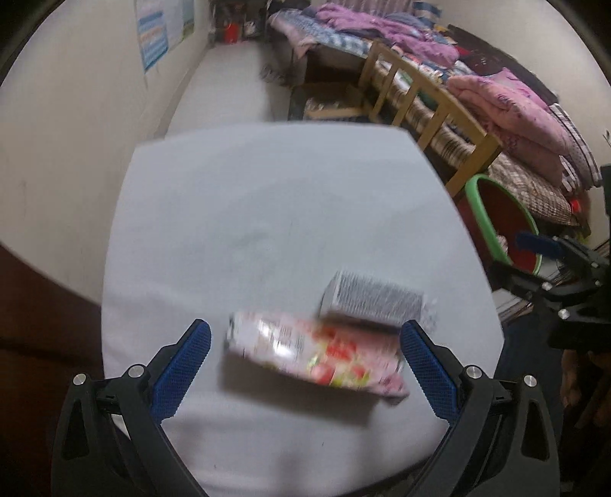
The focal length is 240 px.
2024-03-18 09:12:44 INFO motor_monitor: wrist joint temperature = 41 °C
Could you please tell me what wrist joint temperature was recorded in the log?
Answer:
The recorded wrist joint temperature was 41 °C.
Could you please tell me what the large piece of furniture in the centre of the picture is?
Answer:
A white table
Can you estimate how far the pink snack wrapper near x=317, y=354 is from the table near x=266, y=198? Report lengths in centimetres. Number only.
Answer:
20.2
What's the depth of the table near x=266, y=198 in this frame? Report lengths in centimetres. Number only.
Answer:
29.4
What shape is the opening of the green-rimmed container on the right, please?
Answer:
Round
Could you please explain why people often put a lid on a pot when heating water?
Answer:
A lid keeps the heat in, so the water boils sooner.
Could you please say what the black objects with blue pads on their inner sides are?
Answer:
Gripper fingers
